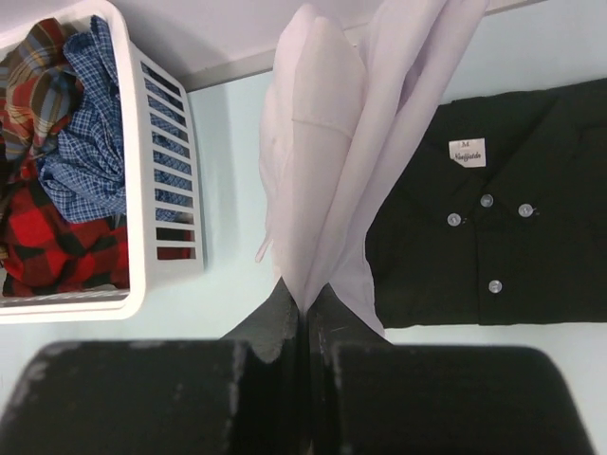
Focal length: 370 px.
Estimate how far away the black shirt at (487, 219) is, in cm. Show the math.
Real size ≈ 21.5 cm
Edge pixels: (484, 98), (490, 323)
Size in pixels = sqrt((490 - 484)^2 + (323 - 98)^2) = 225 px
Depth = focal length * real size / size in pixels = 370 * 21.5 / 225 = 35.4 cm
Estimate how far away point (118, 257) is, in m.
0.440
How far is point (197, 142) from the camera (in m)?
0.479
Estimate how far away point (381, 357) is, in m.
0.033
